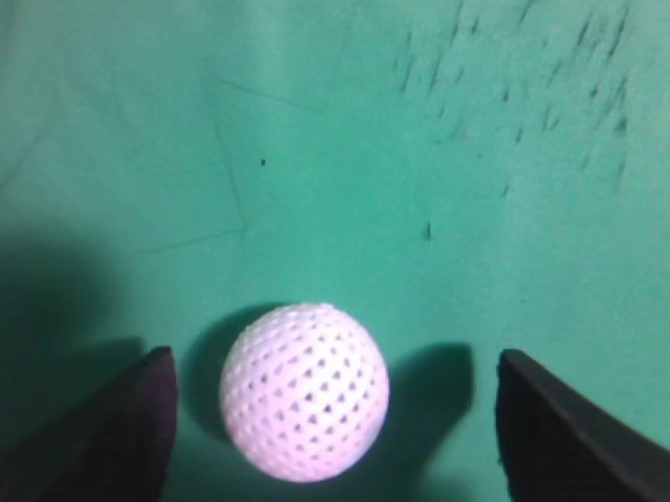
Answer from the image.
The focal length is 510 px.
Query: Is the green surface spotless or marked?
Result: It is marked with dark scratches and specks.
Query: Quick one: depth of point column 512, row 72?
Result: Approximately 12.6 cm.
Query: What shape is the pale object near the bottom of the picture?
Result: It is round, like a ball.
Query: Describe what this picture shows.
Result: A pale, dimpled ball sits on a scuffed green surface, with dark gripper fingertips visible on either side of it near the bottom of the view.
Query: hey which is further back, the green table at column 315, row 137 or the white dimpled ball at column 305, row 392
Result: The green table.
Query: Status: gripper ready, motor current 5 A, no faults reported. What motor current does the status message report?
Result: The reported motor current is 5 A.
